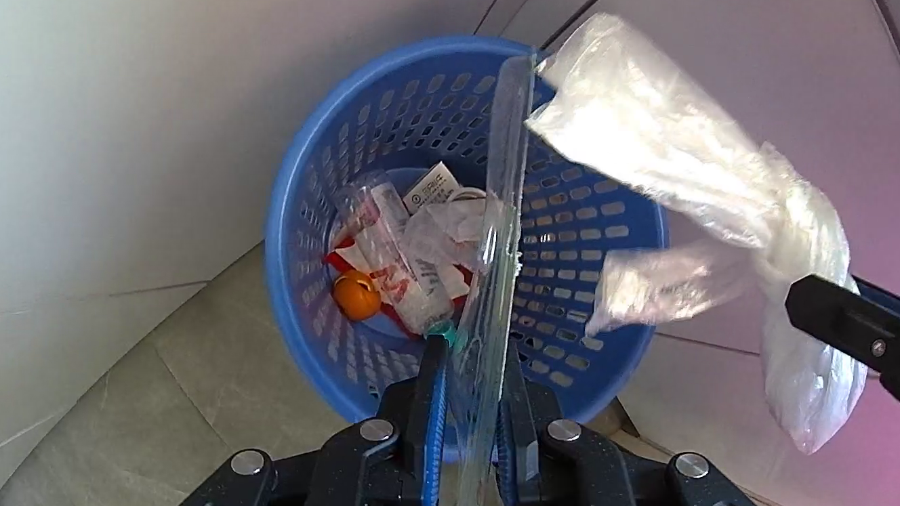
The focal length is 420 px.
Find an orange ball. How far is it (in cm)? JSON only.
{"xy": [355, 291], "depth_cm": 41.2}
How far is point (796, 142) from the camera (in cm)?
21.7
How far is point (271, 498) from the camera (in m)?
0.061
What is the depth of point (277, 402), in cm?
59.7
